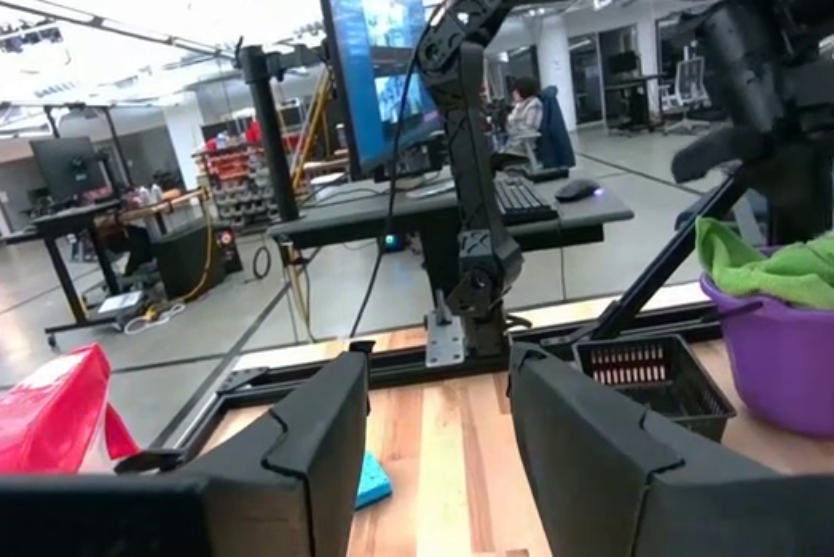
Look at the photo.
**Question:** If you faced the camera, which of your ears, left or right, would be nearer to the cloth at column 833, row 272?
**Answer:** left

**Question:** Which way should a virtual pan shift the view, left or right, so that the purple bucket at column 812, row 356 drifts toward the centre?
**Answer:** right

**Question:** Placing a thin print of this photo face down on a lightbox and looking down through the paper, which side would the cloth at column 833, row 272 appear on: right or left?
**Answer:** left

